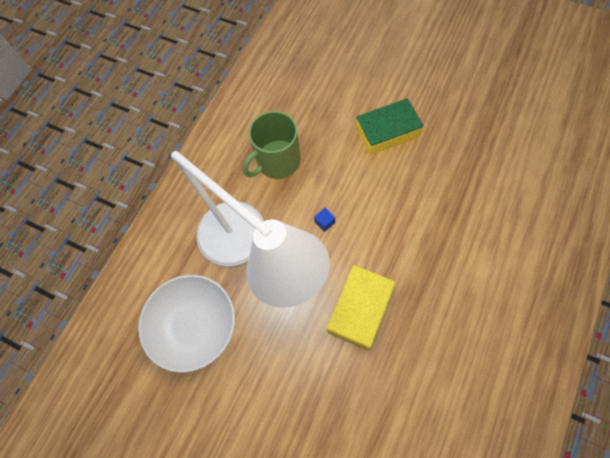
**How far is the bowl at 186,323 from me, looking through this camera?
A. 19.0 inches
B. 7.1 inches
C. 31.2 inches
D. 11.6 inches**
C

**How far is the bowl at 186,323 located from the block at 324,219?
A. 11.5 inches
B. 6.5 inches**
A

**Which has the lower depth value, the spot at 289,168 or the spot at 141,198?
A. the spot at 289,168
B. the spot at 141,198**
A

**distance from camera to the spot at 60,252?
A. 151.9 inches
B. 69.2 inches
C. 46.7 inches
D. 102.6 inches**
B

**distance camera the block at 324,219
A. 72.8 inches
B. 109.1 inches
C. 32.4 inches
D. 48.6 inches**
C

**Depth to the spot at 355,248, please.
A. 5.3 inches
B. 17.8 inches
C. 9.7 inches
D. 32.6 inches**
D

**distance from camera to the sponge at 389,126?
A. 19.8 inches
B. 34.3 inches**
B

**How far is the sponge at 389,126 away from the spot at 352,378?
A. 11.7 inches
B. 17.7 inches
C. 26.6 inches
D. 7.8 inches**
B

